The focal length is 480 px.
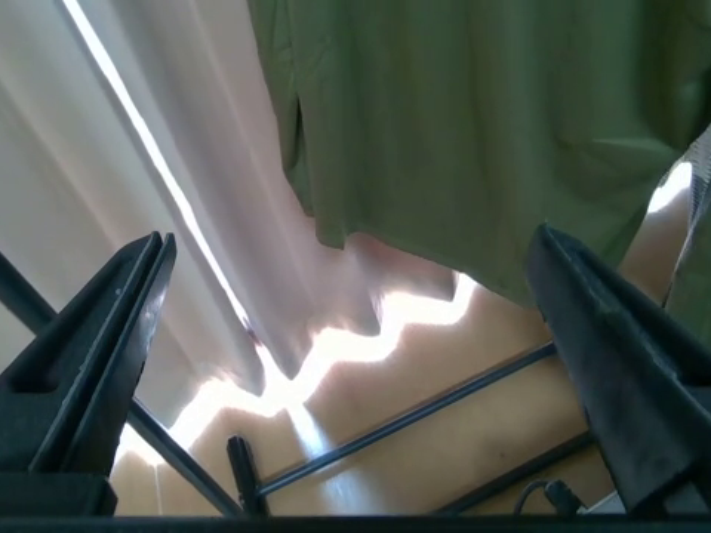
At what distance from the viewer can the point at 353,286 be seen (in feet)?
2.534

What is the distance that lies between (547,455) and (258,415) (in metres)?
0.482

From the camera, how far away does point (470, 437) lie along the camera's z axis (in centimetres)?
79.4

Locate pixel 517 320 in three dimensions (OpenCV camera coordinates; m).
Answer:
(0.306, 0.102, 0.946)

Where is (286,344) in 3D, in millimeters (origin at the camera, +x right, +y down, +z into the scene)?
(-111, 124, 766)

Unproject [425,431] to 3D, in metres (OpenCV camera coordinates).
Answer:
(0.115, 0.273, 0.808)

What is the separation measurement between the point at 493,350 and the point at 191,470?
0.590m

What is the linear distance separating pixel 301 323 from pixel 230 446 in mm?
266

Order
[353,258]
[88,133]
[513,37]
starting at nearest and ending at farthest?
[513,37] < [88,133] < [353,258]

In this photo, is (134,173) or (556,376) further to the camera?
(556,376)

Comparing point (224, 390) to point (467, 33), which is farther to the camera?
point (224, 390)

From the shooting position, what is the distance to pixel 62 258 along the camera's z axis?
0.541 metres

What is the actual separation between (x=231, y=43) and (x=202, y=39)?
0.030 m

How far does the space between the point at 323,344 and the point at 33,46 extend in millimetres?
587

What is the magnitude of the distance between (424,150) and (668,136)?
0.593ft

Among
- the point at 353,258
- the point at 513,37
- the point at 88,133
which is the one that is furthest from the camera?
the point at 353,258

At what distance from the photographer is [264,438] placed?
0.833m

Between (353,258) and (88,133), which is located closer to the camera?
(88,133)

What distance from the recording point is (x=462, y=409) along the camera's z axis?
2.713 feet

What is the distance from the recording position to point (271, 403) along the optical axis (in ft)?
2.792

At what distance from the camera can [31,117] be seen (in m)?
0.434

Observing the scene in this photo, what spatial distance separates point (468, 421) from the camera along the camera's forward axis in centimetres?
81.4

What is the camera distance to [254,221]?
61.0 cm
